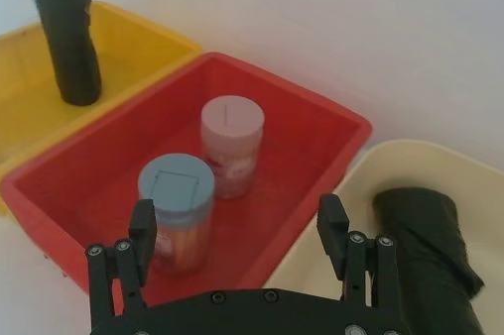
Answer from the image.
the pink-lidded jar at [232, 120] estimated length	8.8 centimeters
camera-to-pink-lidded jar at [232, 120] distance	29.9 centimeters
the pink-lidded jar at [232, 120] width (real)	4.2 centimeters
